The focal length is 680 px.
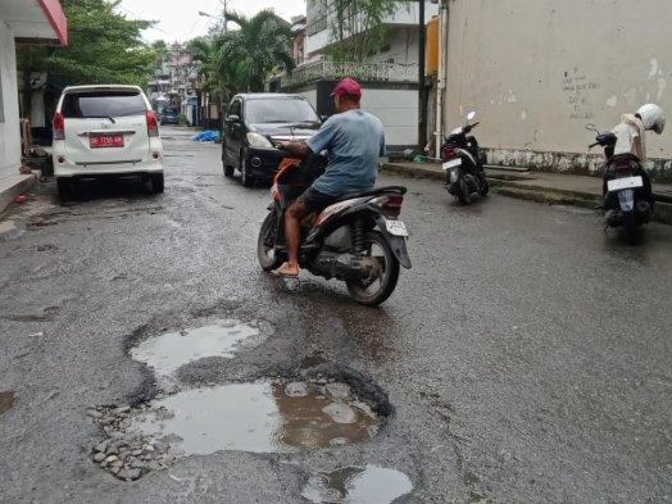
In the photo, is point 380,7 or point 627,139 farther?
point 380,7

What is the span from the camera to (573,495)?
8.97ft

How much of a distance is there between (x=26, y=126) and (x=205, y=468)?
18579 millimetres

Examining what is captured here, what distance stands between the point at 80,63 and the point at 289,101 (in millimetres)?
13263

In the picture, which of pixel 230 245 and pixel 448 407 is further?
pixel 230 245

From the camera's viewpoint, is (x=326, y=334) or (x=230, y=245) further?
(x=230, y=245)

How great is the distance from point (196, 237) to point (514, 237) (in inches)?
151

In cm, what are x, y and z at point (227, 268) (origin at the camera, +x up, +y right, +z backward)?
(-16, -105, -656)

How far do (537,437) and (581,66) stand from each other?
11.9m

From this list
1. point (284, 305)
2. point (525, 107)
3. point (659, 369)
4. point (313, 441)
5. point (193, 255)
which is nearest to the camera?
point (313, 441)

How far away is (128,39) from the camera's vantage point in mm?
24743

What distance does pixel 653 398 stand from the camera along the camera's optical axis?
3707mm

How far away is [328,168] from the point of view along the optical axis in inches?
219

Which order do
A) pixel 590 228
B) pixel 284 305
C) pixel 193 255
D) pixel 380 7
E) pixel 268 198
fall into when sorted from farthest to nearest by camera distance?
pixel 380 7, pixel 268 198, pixel 590 228, pixel 193 255, pixel 284 305

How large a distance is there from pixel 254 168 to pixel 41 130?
18819 mm

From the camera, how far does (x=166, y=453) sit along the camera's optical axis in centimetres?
298

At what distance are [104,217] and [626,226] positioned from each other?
270 inches

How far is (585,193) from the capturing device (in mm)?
10852

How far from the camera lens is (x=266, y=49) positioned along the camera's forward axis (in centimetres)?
3313

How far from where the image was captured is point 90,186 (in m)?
13.6

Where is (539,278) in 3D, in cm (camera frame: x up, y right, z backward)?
(-25, 187, -640)

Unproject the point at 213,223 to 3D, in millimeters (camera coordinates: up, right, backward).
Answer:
(378, -1642, -9083)

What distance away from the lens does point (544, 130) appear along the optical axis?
14707 mm
